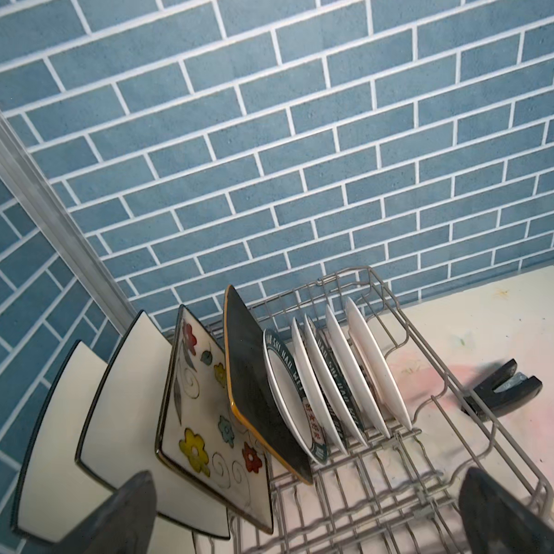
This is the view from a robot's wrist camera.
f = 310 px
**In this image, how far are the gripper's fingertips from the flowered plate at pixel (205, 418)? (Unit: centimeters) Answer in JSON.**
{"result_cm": 29.5}

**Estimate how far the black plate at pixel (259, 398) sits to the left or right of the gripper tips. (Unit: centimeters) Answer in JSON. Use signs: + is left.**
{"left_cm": 5.5}

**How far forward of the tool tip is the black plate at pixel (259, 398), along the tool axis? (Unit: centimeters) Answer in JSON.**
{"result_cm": 20.2}

